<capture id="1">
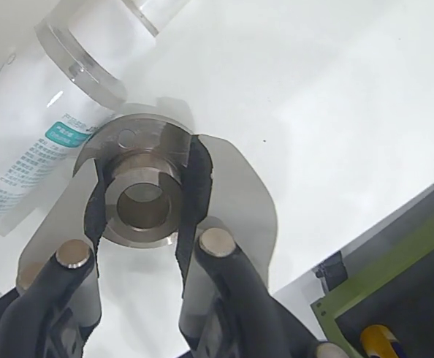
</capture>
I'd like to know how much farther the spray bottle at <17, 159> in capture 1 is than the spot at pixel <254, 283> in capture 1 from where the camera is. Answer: 3.7 centimetres farther.
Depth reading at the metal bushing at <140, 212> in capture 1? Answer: The camera is 12.3 centimetres from the metal bushing at <140, 212> in capture 1.
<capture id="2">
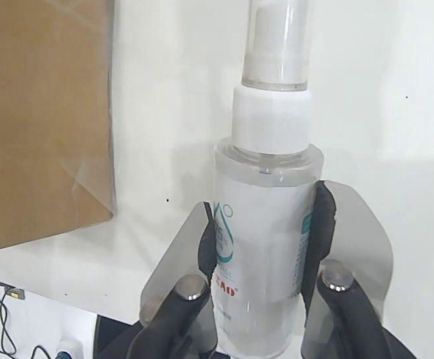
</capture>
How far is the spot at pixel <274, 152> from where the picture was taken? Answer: 9.7 centimetres from the camera.
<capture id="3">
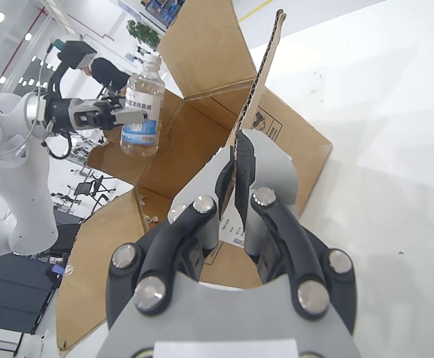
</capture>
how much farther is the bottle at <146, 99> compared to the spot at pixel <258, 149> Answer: 25.0 centimetres more distance.
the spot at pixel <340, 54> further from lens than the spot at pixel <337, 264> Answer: yep
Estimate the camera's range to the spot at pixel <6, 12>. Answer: Close to 503.7 centimetres.
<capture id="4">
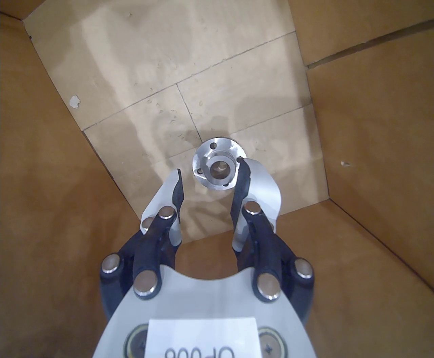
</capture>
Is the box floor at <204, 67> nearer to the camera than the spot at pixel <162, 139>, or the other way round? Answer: The box floor at <204, 67> is the nearer one.
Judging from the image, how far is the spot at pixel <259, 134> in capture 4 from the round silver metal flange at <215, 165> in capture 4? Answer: About 5.4 centimetres apart.
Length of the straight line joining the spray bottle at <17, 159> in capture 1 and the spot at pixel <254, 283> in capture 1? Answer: Roughly 9.4 centimetres in a straight line.
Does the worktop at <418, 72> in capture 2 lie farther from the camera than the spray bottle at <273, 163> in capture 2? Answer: yep
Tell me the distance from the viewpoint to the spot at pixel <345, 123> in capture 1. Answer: Approximately 14.8 centimetres.
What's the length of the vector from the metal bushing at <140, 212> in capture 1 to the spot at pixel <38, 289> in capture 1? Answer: Just about 5.4 centimetres.
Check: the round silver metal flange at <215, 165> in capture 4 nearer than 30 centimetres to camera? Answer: yep
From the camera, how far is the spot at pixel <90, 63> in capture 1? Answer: I'd estimate 11.2 centimetres.
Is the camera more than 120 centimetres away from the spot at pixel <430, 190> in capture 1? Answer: nope
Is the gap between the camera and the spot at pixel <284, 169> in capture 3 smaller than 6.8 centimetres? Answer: nope
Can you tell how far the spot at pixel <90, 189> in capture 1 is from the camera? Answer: Maybe 10.3 centimetres.
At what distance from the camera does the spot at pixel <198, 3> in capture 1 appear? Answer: Estimated at 13.1 centimetres.
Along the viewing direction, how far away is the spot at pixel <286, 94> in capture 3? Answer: It's 44.3 centimetres away.
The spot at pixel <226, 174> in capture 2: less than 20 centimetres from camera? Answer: yep
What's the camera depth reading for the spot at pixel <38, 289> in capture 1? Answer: It's about 7.2 centimetres away.
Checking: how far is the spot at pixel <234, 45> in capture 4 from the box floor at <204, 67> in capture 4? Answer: That's roughly 3.1 centimetres.
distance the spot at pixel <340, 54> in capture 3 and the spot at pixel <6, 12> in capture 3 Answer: Best guess: 847.7 centimetres.
